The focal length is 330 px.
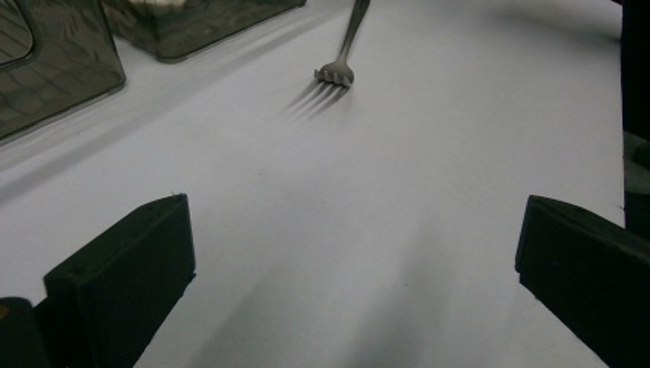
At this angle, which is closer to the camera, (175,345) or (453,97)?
(175,345)

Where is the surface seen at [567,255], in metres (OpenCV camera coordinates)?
(0.051, 0.015, 0.069)

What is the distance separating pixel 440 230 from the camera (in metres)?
0.154

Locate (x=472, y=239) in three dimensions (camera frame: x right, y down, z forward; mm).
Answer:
(68, 26, 153)

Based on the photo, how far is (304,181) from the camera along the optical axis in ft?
0.526

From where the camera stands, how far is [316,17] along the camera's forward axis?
10.79 inches

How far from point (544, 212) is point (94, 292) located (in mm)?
89

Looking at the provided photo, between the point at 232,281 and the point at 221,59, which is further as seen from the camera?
the point at 221,59

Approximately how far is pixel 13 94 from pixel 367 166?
160 mm

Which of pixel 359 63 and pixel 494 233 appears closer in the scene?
pixel 494 233

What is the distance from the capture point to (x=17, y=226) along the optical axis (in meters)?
0.125

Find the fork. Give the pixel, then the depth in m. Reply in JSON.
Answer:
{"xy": [338, 72], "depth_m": 0.217}

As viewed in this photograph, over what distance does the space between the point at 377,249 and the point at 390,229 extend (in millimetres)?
13

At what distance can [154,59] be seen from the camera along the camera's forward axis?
20.5 centimetres

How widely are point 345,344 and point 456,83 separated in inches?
7.80

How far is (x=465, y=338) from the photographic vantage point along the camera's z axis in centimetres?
12.4

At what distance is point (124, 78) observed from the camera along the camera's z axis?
7.15 inches

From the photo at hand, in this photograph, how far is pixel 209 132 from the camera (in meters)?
0.172
